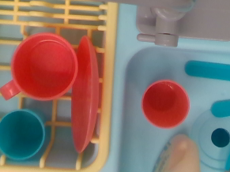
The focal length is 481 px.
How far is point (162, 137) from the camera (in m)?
0.463
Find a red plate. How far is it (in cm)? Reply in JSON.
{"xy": [84, 93], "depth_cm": 40.6}
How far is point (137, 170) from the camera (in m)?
0.461
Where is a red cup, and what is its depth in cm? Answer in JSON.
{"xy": [43, 65], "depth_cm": 45.8}
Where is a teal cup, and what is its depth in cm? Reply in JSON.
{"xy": [20, 134], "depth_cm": 44.3}
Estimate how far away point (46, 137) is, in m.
0.446
